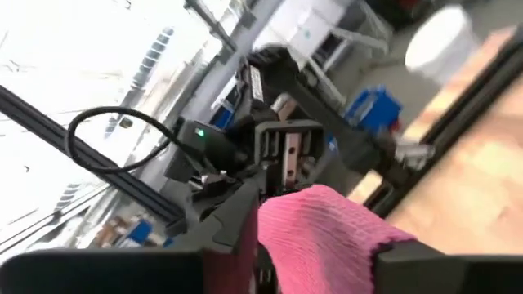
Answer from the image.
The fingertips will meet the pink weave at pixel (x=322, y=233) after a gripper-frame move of 1.0cm right, 0.3cm down and 2.1cm back.
